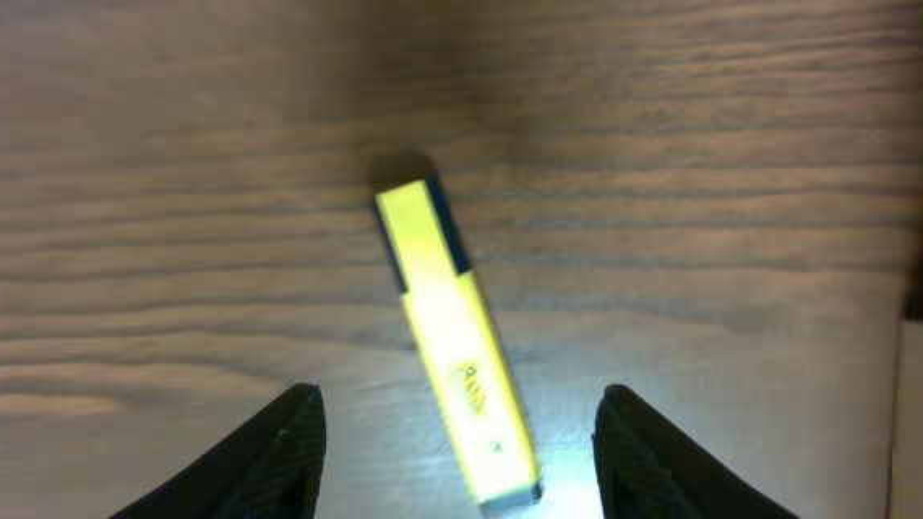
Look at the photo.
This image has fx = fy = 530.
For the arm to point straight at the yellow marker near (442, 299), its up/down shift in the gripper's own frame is 2.2 cm down.
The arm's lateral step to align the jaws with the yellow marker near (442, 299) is 0.3 cm to the left.
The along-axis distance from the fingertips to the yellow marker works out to 7.0 cm.
